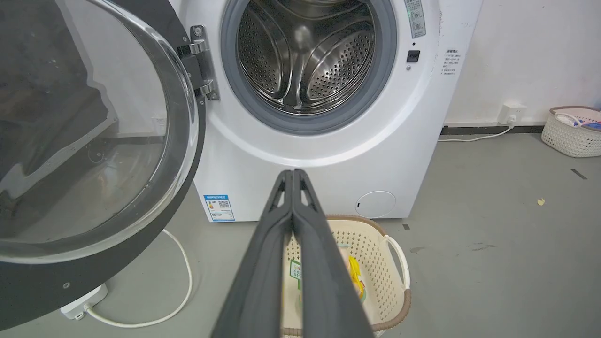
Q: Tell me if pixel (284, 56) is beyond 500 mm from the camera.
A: yes
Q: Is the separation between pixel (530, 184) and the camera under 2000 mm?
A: yes
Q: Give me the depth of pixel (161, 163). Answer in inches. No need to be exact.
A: 14 in
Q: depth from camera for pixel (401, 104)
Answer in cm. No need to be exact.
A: 49 cm
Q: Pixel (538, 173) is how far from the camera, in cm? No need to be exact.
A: 85 cm
